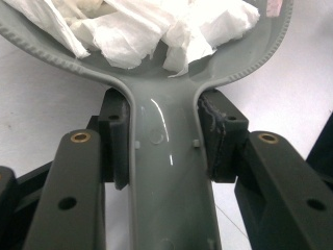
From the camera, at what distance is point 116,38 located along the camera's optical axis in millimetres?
101

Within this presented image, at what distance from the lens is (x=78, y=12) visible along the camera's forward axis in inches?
4.02

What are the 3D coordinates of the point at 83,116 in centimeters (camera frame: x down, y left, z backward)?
(-0.5, 5.3, -14.0)

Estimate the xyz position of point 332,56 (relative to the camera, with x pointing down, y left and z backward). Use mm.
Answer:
(-73, -177, -257)

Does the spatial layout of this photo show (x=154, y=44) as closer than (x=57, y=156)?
No

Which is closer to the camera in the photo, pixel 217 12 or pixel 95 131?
pixel 95 131

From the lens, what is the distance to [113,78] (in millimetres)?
94

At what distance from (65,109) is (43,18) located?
0.192 feet

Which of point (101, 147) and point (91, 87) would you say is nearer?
point (101, 147)

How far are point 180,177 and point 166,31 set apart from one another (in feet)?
0.221

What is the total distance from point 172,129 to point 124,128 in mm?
23

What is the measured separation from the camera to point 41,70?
0.141 m

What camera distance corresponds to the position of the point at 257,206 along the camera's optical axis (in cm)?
7.3

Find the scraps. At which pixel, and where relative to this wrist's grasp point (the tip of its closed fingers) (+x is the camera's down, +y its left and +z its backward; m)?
[145, 25], offset (-0.041, 0.005, 0.005)

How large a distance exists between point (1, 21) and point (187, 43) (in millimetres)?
76

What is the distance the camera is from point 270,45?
0.395ft

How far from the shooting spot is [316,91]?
0.738ft

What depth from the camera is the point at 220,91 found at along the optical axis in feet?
0.352
